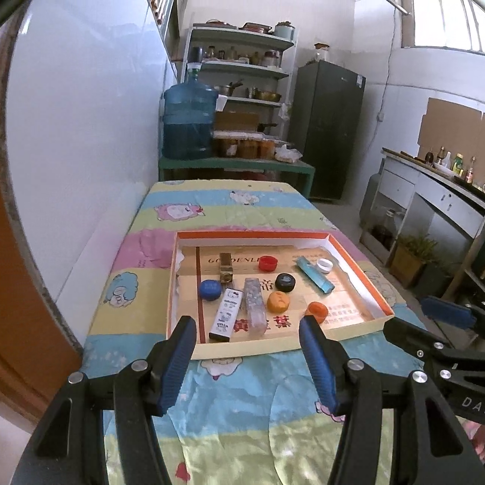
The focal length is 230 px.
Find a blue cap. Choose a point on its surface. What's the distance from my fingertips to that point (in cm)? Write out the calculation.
Where the fingertips would meet: at (248, 320), depth ≈ 13.1 cm
Blue cap: at (210, 289), depth ≈ 30.0 cm
Ahead = object depth − fingertip depth = 30.0 − 13.1 = 16.9 cm
Right of the fingertips ≈ -5.1 cm
Down from the fingertips ≈ 0.3 cm
Straight-line distance = √(ahead² + right² + down²) = √(16.9² + (-5.1)² + 0.3²) = 17.7 cm
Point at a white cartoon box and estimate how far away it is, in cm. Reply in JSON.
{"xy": [226, 314], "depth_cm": 27.3}
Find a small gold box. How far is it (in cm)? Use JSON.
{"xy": [227, 268], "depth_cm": 32.5}
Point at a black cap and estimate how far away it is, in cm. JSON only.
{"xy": [285, 282], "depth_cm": 33.2}
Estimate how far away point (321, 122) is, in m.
1.80
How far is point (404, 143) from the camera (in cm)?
151.9
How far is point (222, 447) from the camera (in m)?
0.15
